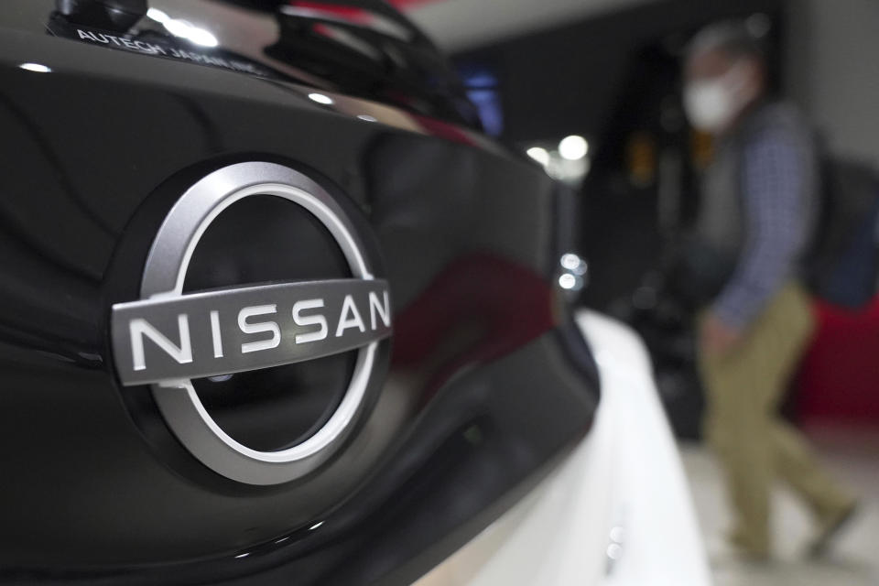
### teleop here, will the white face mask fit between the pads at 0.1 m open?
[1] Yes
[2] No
[2]

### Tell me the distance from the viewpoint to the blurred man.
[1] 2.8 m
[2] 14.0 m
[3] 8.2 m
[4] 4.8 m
[1]

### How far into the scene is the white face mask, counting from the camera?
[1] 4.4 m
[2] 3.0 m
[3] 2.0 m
[2]

